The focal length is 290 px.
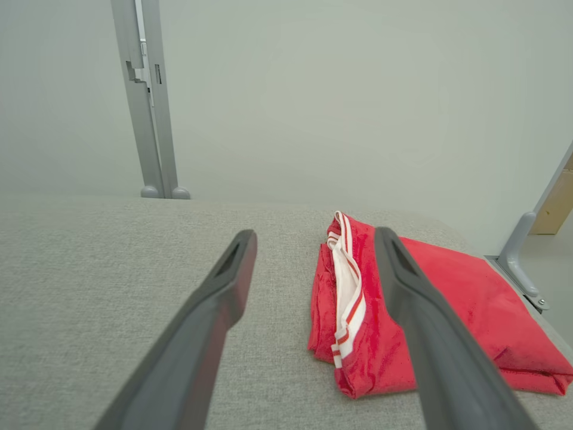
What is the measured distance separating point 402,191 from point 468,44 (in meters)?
0.342

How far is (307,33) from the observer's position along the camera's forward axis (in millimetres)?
555

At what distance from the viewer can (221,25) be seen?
546 millimetres

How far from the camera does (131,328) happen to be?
22.9cm

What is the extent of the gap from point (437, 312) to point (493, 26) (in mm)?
729

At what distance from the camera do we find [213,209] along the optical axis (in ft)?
1.310

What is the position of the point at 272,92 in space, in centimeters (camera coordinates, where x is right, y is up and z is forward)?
(-2.8, 25.3, 60.9)

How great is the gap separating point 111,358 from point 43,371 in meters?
0.041

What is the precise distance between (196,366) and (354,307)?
0.180m

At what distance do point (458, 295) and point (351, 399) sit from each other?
5.40 inches

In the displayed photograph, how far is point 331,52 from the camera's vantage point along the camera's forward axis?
572 millimetres

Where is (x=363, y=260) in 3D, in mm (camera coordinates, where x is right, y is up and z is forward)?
(75, -45, 283)

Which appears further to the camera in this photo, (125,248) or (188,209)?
(188,209)

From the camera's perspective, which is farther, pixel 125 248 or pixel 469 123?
pixel 469 123

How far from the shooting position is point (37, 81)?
58.8cm

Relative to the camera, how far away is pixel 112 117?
2.066 feet

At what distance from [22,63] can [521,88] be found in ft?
3.378

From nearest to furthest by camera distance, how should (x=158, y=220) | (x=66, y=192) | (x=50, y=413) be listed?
1. (x=50, y=413)
2. (x=158, y=220)
3. (x=66, y=192)

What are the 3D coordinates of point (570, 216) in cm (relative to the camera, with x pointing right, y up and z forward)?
(143.3, -0.8, 136.5)

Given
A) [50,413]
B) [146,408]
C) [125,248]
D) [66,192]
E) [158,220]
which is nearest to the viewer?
[146,408]

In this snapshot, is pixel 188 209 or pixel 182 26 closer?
pixel 188 209

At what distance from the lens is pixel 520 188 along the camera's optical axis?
74.5 centimetres

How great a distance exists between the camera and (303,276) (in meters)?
0.294
